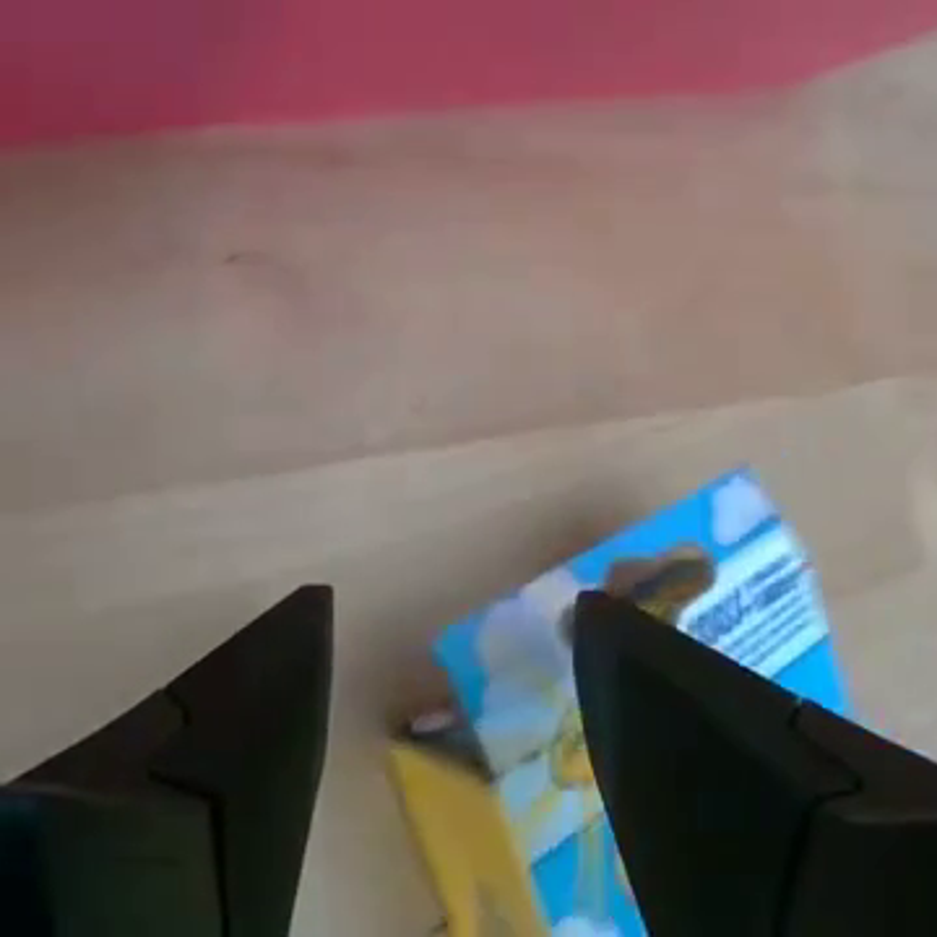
(1) How far in front of the end effector tip, along its axis, is the box at column 709, row 563, in centimeters? Return JSON.
Solution: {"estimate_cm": 0.7}
(2) In which direction and by how much should the end effector translate sideways to align with the box at column 709, row 563, in centimeters? Return JSON. Count right as positive.
Solution: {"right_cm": 3.6}
(3) Seen from my wrist camera, is the box at column 709, row 563 above or below my line, and how far, in centimeters? Return JSON. Use signs: + is down.
Solution: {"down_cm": -0.5}
